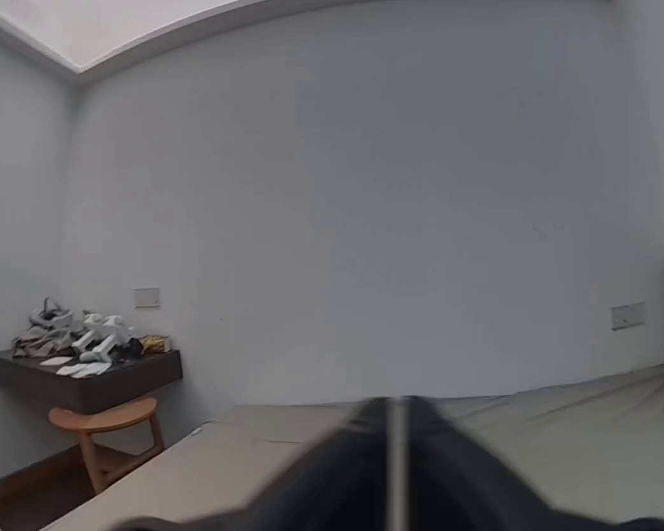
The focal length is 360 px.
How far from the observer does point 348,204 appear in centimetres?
143.6

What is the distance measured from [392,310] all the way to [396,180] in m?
0.515

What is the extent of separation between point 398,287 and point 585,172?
0.928m

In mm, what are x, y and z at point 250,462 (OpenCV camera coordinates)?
(-266, 596, 988)

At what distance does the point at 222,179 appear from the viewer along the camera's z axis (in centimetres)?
157.7

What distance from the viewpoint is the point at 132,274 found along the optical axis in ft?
5.553

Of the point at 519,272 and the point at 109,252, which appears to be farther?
the point at 109,252

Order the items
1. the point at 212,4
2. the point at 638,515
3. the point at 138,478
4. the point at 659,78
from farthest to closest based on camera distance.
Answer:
1. the point at 212,4
2. the point at 659,78
3. the point at 138,478
4. the point at 638,515

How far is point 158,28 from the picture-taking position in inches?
62.18

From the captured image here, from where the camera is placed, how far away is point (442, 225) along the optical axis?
1345 millimetres

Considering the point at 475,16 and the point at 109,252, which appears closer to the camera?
the point at 475,16

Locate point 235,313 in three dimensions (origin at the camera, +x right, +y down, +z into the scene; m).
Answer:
(-0.425, 0.210, 1.548)

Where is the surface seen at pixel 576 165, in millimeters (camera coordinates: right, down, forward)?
(996, -412, 1208)

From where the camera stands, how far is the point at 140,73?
173.9 cm

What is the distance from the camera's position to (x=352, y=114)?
144.1 cm

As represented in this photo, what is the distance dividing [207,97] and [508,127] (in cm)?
142.5

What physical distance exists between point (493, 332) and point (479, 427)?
404 millimetres

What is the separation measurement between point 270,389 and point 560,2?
2318 mm

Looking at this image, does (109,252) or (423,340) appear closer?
(423,340)

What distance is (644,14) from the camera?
2.996 feet

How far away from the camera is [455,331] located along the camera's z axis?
1326 millimetres

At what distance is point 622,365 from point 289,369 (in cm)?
142.9

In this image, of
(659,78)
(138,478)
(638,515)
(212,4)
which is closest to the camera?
(638,515)
